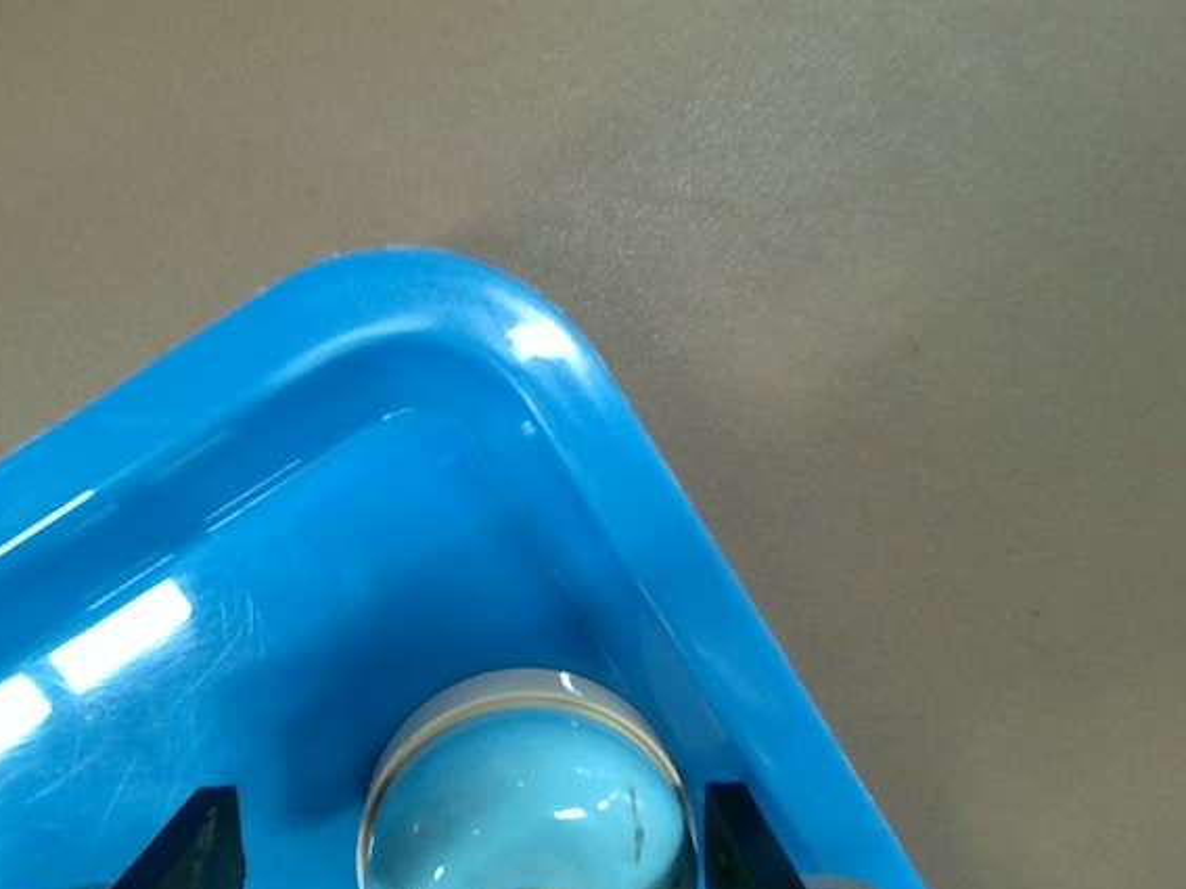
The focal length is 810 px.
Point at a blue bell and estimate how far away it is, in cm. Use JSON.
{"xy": [532, 827], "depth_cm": 12.7}
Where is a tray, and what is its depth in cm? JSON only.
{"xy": [731, 607], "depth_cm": 13.0}
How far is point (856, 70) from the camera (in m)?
0.156
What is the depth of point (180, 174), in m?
0.152
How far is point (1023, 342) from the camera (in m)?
0.162
